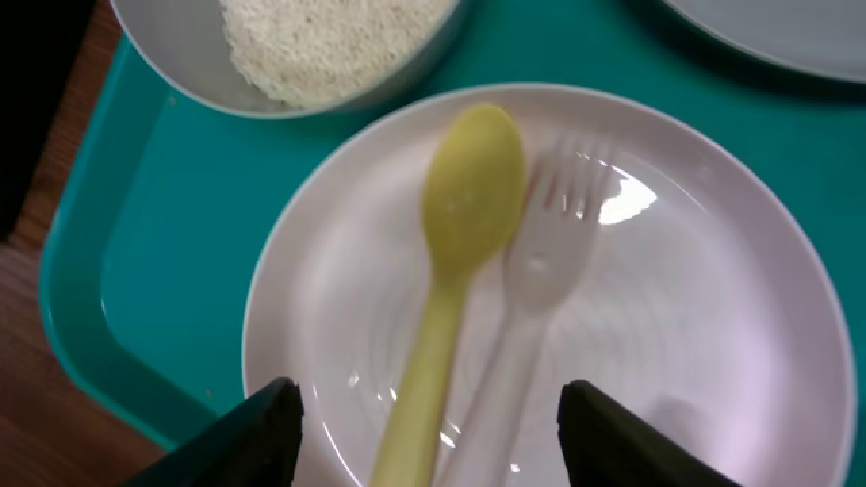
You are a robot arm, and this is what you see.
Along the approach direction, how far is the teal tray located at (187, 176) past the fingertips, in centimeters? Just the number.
10.3
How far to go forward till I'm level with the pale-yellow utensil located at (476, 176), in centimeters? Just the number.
6.9
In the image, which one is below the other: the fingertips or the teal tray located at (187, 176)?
the fingertips
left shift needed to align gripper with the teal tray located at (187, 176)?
yes
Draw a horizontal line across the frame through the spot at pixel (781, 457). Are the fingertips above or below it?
above
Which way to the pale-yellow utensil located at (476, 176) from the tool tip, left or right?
right
